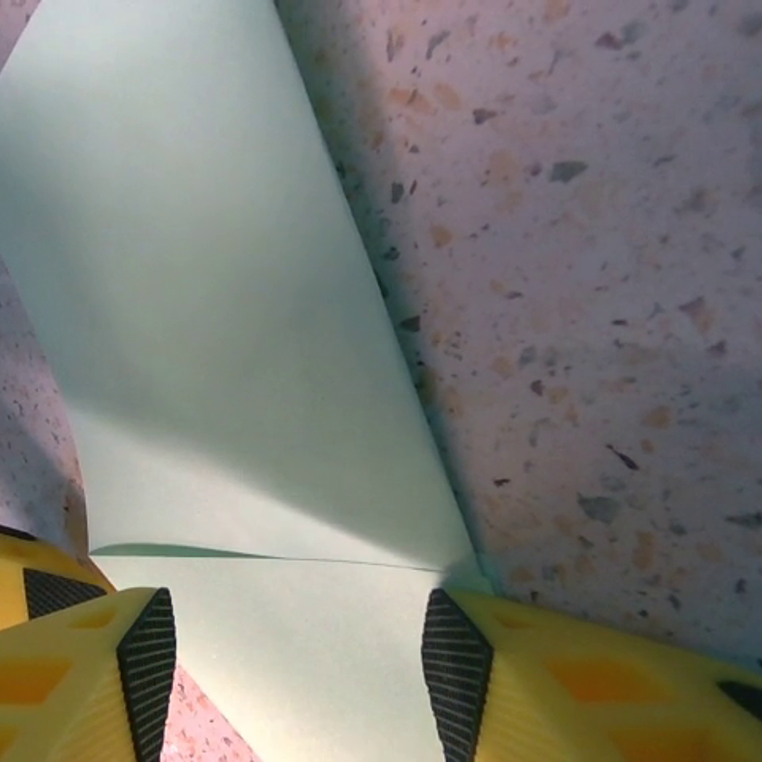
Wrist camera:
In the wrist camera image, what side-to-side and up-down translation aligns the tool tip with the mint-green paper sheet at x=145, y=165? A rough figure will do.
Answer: left by 3 cm, then up by 6 cm
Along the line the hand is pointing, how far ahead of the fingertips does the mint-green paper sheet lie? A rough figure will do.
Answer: 5 cm
